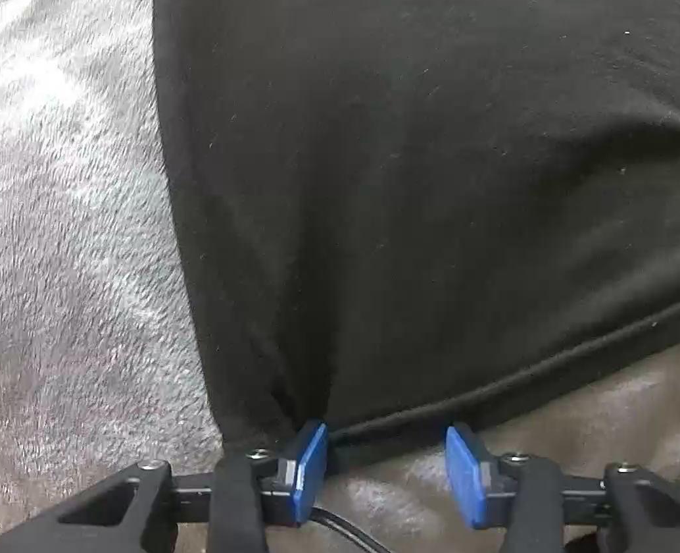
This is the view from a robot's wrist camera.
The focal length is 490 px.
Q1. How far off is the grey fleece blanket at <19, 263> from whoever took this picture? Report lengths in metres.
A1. 0.139 m

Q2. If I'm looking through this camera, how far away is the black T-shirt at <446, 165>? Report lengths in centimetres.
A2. 13.1 cm

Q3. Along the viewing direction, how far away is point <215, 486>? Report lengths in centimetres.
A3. 8.9 cm

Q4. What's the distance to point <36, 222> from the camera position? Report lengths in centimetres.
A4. 14.0 cm

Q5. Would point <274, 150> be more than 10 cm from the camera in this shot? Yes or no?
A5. yes

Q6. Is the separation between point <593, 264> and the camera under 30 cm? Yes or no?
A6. yes

